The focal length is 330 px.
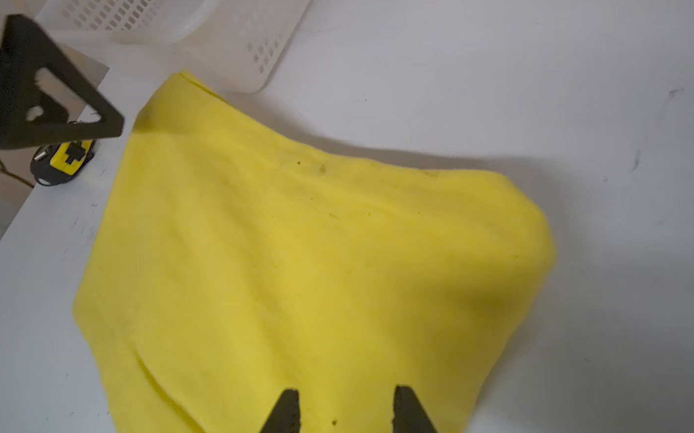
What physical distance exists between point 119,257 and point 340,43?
283mm

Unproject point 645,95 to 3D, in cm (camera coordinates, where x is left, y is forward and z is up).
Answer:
(-18.4, 20.5, 7.0)

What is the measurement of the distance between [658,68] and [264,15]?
0.996 feet

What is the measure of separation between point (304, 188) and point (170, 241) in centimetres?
12.8

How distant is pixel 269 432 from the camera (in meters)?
0.074

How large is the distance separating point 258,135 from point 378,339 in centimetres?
17.7

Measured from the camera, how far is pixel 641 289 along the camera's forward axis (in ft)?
0.551

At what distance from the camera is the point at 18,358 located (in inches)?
13.22

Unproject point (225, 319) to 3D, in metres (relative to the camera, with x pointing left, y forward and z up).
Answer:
(0.084, 0.229, -0.067)

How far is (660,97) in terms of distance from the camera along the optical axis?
201 mm

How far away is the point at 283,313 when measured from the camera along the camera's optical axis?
216 millimetres

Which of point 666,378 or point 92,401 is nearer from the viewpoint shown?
point 666,378

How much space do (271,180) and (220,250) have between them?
0.063m

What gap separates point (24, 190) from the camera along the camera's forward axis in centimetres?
54.2

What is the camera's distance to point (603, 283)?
0.175 m

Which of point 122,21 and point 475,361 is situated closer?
point 475,361

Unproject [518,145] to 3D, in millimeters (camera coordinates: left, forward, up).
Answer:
(-114, 222, 45)

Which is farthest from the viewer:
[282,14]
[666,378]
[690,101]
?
[282,14]

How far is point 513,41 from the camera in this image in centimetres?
25.8

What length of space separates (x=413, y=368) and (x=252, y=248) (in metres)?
0.134

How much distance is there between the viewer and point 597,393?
15.9 cm

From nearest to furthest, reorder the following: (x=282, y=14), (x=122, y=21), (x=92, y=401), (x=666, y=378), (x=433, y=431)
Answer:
(x=433, y=431) < (x=666, y=378) < (x=92, y=401) < (x=282, y=14) < (x=122, y=21)

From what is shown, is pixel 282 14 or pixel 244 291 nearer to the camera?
pixel 244 291
